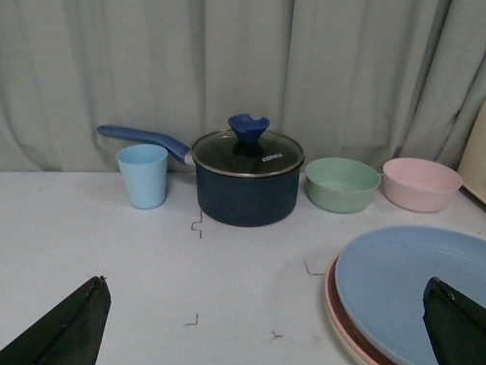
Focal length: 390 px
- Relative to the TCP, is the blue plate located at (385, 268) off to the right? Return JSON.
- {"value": true}
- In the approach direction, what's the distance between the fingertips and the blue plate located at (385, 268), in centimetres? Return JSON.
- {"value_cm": 28.1}
